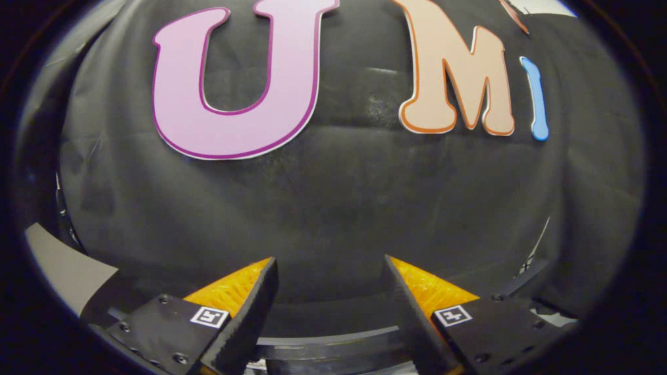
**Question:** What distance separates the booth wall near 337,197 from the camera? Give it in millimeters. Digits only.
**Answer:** 296

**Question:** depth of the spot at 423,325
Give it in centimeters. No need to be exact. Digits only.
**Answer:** 7

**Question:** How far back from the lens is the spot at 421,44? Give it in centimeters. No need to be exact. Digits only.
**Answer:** 22

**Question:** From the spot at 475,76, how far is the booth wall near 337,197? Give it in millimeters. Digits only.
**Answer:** 331

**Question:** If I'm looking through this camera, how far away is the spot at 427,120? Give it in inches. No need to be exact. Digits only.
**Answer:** 11

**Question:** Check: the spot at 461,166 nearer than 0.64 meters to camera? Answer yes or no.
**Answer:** yes

